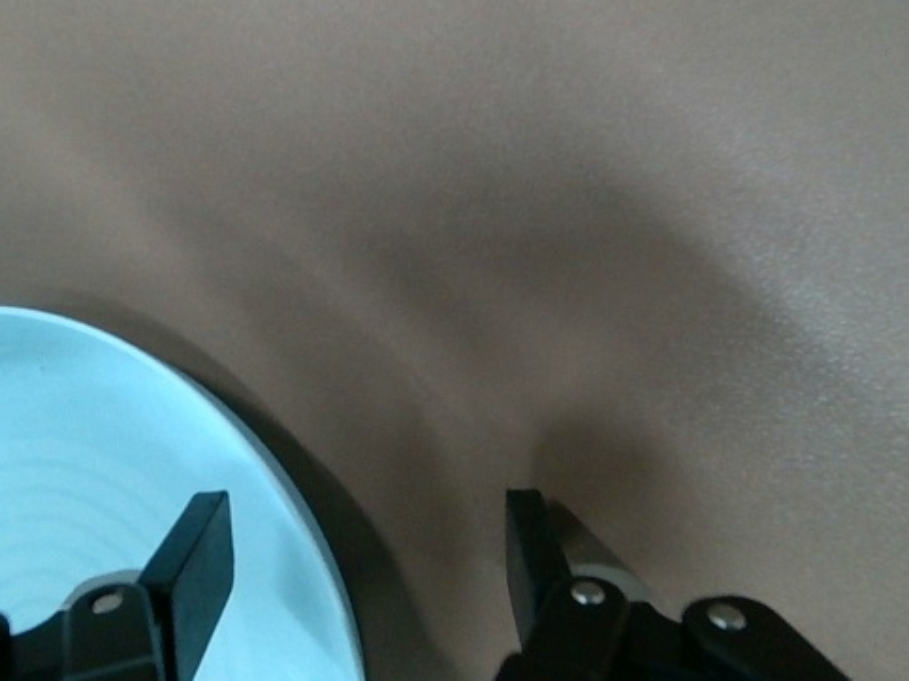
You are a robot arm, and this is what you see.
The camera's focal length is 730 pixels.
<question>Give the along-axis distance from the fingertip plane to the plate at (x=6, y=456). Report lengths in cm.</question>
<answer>Around 2.0 centimetres to go.</answer>
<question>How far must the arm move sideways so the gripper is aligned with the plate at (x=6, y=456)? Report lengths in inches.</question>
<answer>Looks like 3.6 inches to the left.</answer>
